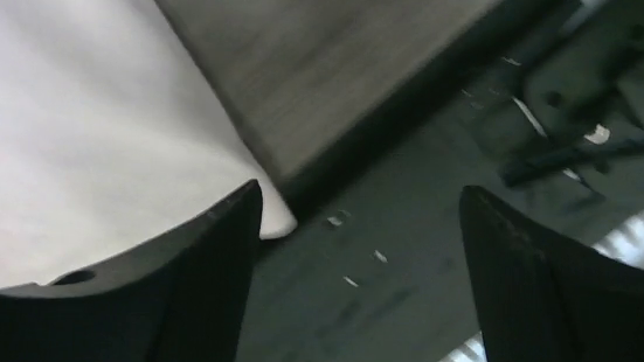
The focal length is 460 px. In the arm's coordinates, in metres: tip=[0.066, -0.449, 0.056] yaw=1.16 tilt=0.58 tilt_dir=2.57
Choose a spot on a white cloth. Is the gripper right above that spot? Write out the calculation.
White cloth: pixel (120, 146)
Where the gripper would land: (355, 152)
Gap right in the image ≈ -0.091 m
Gap up in the image ≈ 0.005 m
Image right, in the arm's axes = (cos(yaw), sin(yaw)) = (cos(1.16), sin(1.16)) = (0.399, 0.917)
Image up, in the arm's axes = (-sin(yaw), cos(yaw)) = (-0.917, 0.399)
Move = gap right × image right + gap up × image up = -0.091 × (0.399, 0.917) + 0.005 × (-0.917, 0.399) = (-0.041, -0.081) m
Goal = tip + move = (0.066, -0.449) + (-0.041, -0.081) = (0.025, -0.530) m
Length of the move = √((-0.041)² + (-0.081)²) = 0.091 m
Lined up (within 0.02 m)? 0.091 ≥ 0.02, so no
